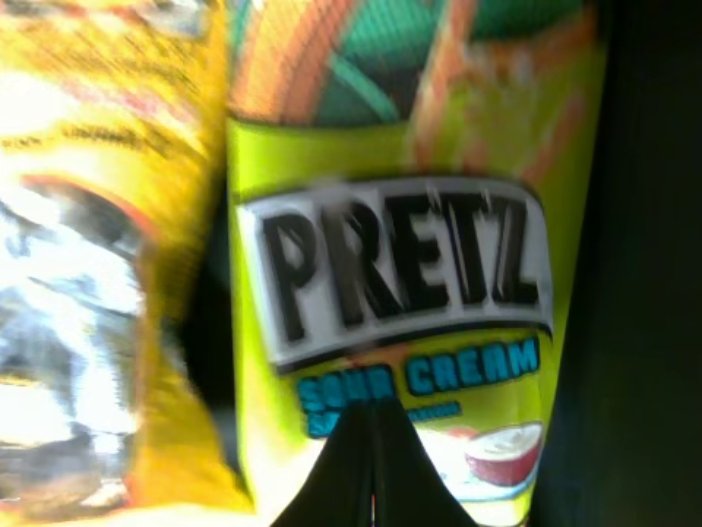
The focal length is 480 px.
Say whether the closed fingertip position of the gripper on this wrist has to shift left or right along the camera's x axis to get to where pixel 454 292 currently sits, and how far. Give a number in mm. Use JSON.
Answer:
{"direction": "right", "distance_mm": 19}

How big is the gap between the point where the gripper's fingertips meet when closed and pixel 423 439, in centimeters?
1.5

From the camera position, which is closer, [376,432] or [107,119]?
[376,432]

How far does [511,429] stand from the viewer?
105mm

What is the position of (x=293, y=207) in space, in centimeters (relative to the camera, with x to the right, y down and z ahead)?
(-1.2, -1.1, 9.6)

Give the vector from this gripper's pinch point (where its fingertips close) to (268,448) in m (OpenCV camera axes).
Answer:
(-0.021, 0.007, 0.011)

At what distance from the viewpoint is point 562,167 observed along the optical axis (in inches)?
3.96

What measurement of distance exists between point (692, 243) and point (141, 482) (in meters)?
0.15

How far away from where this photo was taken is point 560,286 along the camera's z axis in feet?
0.35

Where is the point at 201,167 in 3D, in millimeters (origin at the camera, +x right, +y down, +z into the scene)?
(-32, -21, 103)

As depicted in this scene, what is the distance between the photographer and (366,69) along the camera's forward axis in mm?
91

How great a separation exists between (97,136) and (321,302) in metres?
0.06

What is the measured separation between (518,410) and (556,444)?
0.05 m

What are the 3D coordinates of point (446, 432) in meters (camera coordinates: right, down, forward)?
(0.021, 0.037, 0.103)

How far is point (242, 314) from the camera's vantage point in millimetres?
104

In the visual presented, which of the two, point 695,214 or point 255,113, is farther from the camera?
point 695,214

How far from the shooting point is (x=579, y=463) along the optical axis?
0.14 metres

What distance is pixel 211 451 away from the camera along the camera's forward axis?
11.0 cm

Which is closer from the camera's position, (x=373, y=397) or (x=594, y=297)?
(x=373, y=397)

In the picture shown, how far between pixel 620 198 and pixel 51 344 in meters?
0.15

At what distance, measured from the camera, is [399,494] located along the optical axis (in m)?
0.06

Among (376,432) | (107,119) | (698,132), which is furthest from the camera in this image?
(698,132)

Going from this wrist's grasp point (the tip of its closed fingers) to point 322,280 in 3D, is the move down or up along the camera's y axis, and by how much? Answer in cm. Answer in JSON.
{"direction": "up", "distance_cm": 3.1}

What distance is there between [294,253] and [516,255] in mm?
47

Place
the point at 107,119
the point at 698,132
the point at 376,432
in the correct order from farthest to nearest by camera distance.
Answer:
the point at 698,132, the point at 107,119, the point at 376,432

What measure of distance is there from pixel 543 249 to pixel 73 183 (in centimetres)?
10.1

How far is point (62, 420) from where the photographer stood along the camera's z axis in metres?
0.11
